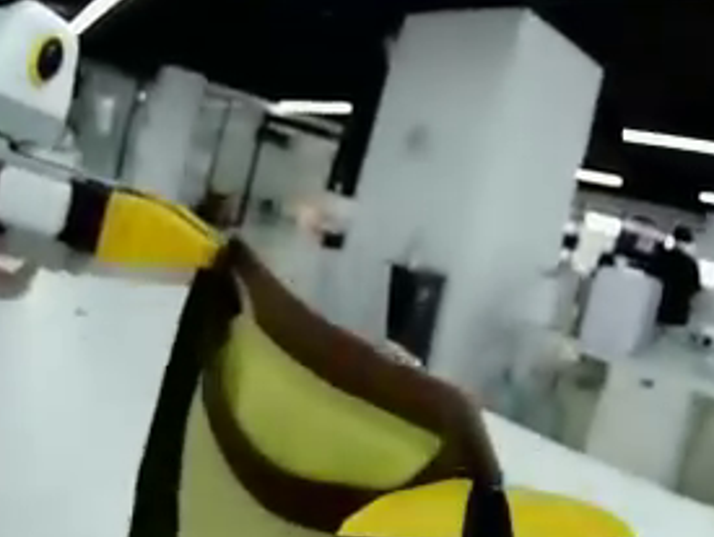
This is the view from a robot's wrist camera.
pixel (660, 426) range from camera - 2.1 m
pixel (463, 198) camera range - 3.1 m
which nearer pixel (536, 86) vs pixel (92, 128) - pixel (536, 86)
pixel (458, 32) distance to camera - 3.3 m
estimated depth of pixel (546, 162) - 3.4 m
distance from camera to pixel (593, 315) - 2.5 m
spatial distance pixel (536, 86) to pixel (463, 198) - 0.9 m
